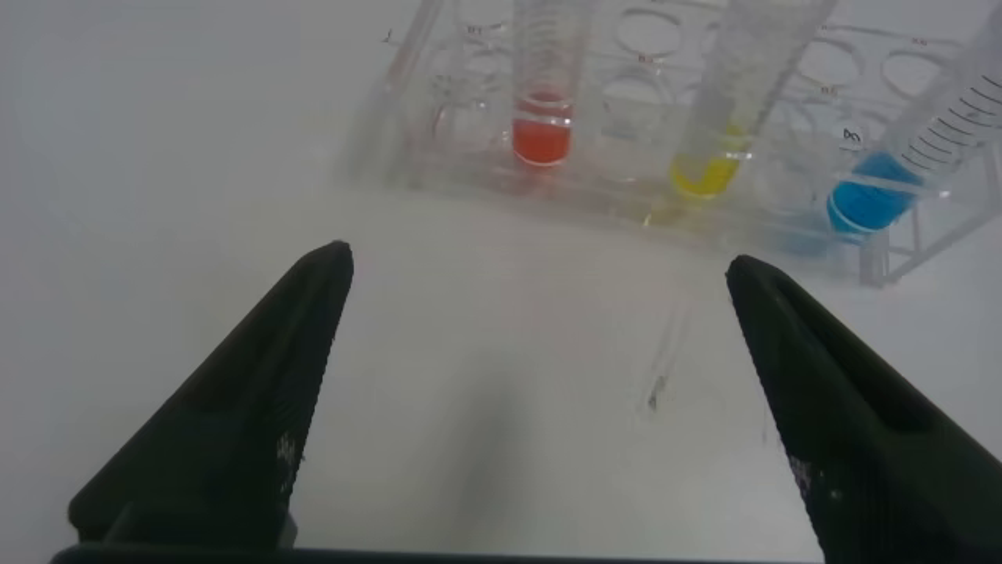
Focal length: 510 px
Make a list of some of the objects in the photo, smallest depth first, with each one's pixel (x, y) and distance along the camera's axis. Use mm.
tube with yellow liquid: [758, 44]; 167 mm
tube with blue liquid: [960, 113]; 167 mm
clear plastic tube rack: [442, 116]; 294 mm

